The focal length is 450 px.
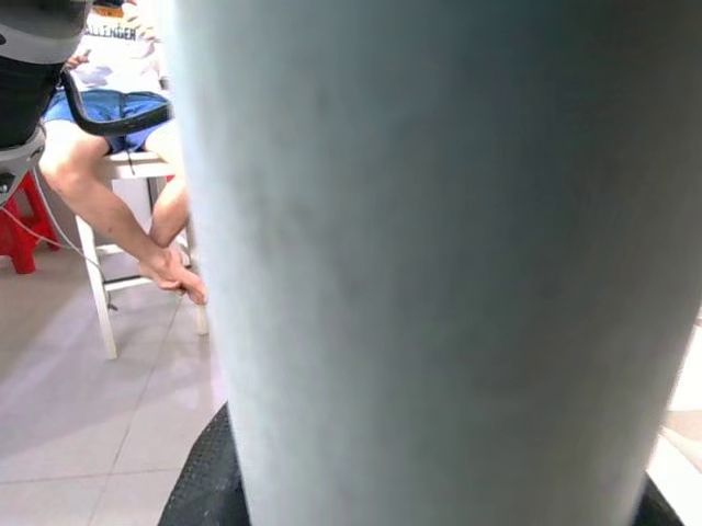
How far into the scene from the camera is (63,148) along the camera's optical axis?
3.204 feet

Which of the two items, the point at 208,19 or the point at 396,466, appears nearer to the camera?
the point at 208,19

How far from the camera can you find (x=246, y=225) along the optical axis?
0.07 metres

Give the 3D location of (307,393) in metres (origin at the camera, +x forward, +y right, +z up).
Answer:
(0.075, -0.007, -0.023)

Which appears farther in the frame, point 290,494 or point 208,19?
point 290,494

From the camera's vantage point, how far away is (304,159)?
6.4cm

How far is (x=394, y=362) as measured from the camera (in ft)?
0.23

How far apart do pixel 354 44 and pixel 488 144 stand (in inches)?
0.90

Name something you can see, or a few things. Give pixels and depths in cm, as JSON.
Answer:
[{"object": "seated person", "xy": [75, 160], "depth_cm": 98.8}, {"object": "leg", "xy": [438, 275], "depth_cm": 6.5}]

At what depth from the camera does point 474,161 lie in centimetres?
6.2

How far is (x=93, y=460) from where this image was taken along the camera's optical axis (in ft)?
3.25

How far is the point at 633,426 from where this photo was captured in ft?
0.25

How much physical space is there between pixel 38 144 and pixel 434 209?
10.89 inches

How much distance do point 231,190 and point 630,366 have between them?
0.228ft

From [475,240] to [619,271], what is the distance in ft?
0.07

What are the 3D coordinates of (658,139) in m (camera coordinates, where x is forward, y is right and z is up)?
(0.062, 0.044, 0.017)

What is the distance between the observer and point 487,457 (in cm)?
7.5
